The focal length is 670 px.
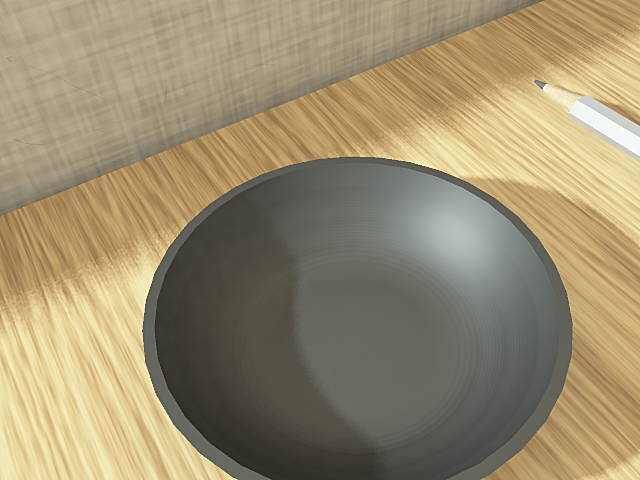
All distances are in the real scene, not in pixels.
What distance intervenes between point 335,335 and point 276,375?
0.066 ft

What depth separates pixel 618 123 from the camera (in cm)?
23.5

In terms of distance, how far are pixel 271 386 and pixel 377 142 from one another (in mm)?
108

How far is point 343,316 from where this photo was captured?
0.192 m

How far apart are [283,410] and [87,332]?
0.066 metres

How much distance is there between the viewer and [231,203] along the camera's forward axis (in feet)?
0.643

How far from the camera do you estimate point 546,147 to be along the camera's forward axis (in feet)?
0.796

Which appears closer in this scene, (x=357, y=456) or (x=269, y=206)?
(x=357, y=456)

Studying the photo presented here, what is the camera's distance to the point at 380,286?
0.199 metres

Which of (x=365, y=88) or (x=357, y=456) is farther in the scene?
(x=365, y=88)

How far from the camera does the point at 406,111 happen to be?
25.9 centimetres

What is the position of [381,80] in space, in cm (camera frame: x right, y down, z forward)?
(2.5, -6.5, 27.3)

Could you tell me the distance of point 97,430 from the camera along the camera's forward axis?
0.176 meters

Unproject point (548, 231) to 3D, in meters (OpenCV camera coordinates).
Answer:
(0.074, -0.003, 0.216)

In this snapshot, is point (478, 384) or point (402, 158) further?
point (402, 158)

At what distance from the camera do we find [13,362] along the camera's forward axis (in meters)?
0.191

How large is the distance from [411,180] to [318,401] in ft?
0.235
